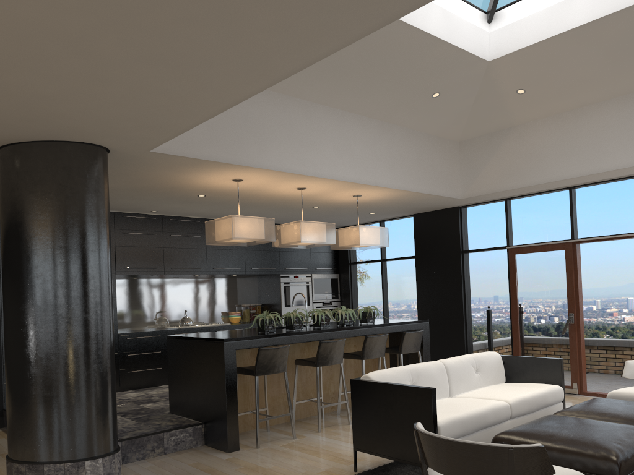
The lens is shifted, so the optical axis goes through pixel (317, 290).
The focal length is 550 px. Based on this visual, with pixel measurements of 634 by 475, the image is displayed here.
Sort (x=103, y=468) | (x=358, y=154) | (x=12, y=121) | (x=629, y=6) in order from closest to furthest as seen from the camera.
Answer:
1. (x=12, y=121)
2. (x=103, y=468)
3. (x=629, y=6)
4. (x=358, y=154)

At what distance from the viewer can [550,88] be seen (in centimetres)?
627

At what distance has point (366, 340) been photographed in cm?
623

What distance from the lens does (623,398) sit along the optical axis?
500 cm

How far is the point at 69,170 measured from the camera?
4.32 m

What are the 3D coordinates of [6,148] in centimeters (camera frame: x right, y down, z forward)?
(-248, -113, 436)

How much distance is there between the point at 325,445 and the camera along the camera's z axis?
5221 millimetres

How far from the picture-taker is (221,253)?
8.73 meters

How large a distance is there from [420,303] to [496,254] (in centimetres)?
152

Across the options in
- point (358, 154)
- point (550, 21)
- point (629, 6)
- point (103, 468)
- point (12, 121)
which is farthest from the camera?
point (358, 154)

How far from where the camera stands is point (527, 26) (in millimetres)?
5617

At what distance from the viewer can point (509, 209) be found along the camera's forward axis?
789cm

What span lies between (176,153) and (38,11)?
245 cm

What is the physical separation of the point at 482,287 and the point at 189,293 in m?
4.70

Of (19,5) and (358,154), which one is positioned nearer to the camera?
(19,5)

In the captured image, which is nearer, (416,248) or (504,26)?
(504,26)

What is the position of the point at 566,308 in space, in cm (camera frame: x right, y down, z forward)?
(330, 24, 722)

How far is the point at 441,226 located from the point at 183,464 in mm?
5600

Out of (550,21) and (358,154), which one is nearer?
(550,21)

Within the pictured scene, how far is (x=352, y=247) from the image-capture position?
287 inches

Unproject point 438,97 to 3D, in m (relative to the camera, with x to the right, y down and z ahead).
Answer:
(1.43, -2.28, 6.48)

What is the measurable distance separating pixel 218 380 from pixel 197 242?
3.74 m

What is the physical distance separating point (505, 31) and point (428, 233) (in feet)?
11.7
